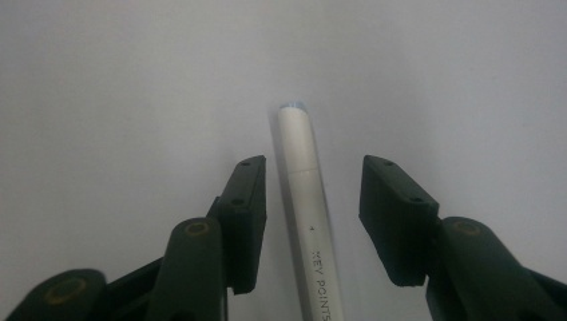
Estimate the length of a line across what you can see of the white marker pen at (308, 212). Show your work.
Physical size ≈ 1.3 cm
Endpoints: (295, 215), (326, 210)
Size in pixels = √((326 − 295)² + (215 − 210)²) = 31 px
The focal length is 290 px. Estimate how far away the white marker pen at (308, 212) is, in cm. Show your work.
Depth = focal length × physical size / size in pixels = 290 × 1.3 / 31 = 12.2 cm
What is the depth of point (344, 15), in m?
0.129
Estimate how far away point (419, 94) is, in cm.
13.1
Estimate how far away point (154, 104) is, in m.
0.120
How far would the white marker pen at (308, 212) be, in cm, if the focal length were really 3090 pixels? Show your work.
Depth = focal length × physical size / size in pixels = 3090 × 1.3 / 31 = 129.6 cm
